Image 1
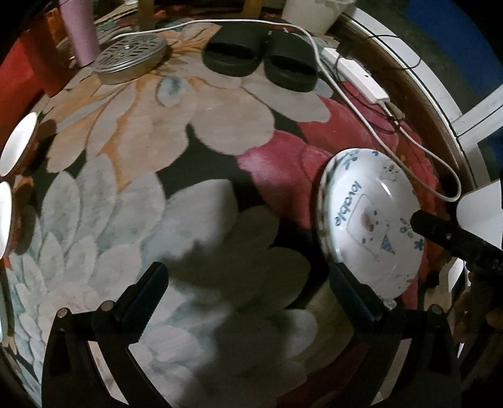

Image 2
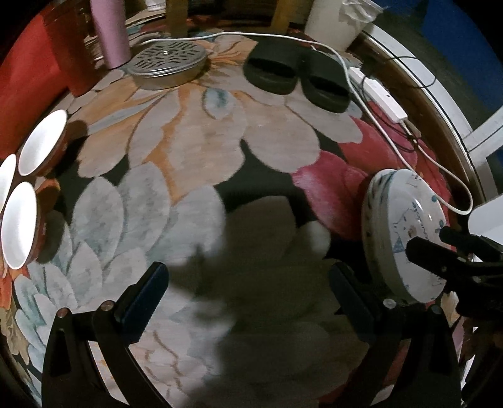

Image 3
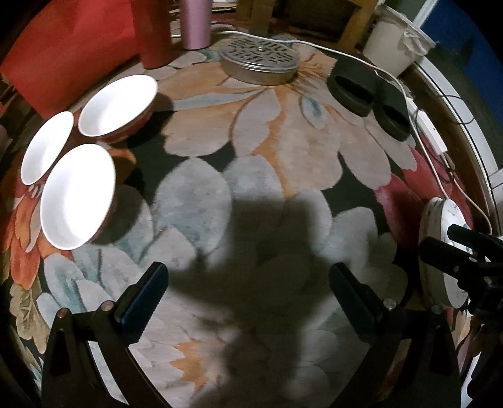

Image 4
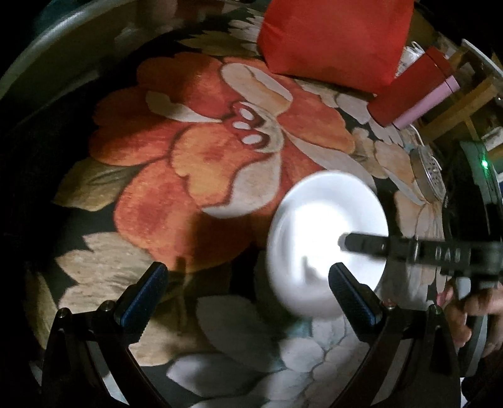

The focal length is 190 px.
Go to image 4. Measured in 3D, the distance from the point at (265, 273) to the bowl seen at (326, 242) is 67 millimeters.
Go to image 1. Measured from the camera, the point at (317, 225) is 182 millimeters away.
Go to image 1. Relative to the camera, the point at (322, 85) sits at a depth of 294 millimeters.
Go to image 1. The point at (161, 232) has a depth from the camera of 174 millimeters.
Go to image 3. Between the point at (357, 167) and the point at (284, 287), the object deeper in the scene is the point at (357, 167).
